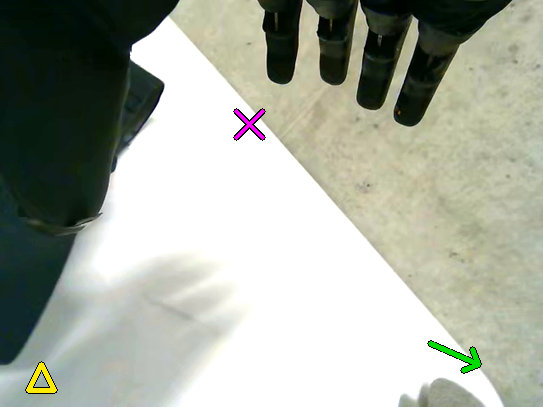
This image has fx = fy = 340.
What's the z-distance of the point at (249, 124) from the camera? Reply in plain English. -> In camera coordinates, the point at (249, 124) has a depth of 68.2 centimetres.
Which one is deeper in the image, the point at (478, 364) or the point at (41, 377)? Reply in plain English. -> Of the point at (41, 377) and the point at (478, 364), the one with the larger depth is the point at (478, 364).
